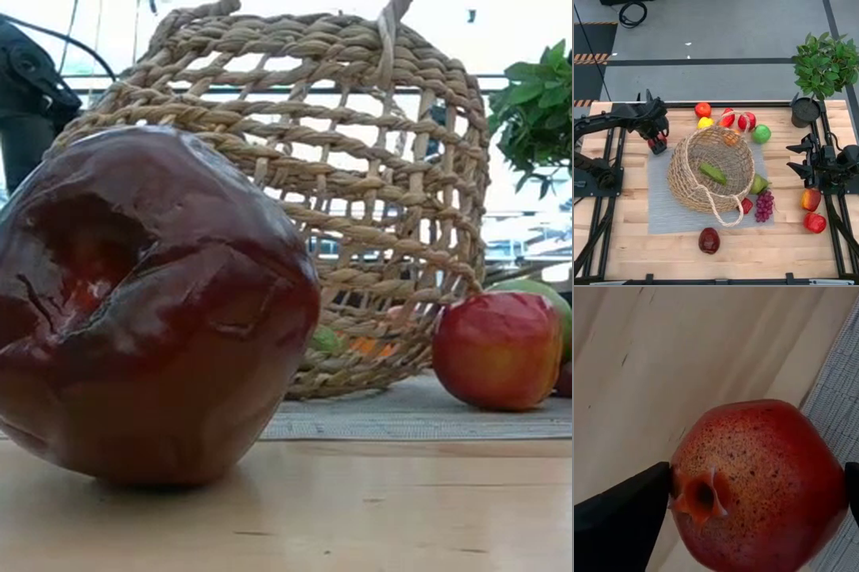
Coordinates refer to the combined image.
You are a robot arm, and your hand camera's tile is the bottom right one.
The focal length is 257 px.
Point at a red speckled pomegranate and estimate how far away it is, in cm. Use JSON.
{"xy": [756, 494], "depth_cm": 8.6}
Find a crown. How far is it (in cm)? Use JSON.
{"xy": [697, 494], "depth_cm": 9.1}
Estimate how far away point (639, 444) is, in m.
0.16
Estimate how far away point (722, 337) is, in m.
0.14
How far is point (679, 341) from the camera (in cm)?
14.5
